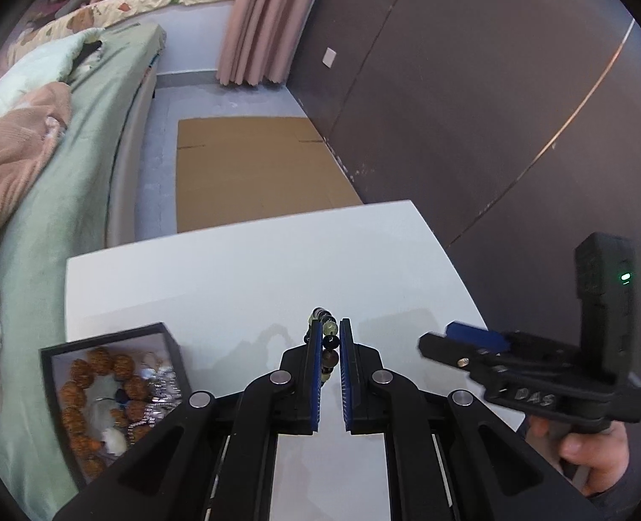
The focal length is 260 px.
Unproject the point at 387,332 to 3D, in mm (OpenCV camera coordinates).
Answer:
(66, 72, 244)

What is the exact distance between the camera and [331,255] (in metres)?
0.272

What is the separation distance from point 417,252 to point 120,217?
0.546m

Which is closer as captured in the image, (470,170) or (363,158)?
(470,170)

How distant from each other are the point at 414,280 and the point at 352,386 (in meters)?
0.239

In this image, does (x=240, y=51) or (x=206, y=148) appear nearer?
(x=206, y=148)

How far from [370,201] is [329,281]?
80.1 centimetres

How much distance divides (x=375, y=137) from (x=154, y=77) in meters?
1.120

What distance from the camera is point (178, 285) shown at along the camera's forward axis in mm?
204

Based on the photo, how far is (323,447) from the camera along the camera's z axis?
0.561 feet

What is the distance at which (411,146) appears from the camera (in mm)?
754

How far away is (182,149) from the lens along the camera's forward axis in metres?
0.894

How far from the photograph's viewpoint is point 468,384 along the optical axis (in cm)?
23.6

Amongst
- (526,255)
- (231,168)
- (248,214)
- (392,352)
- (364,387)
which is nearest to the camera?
(364,387)

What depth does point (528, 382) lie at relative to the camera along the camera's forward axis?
86 mm

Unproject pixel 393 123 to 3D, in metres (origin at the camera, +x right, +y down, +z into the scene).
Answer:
(0.252, -0.478, 0.790)

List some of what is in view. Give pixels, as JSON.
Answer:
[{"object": "open black box", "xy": [112, 388]}]

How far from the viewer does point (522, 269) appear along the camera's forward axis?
1.660 ft
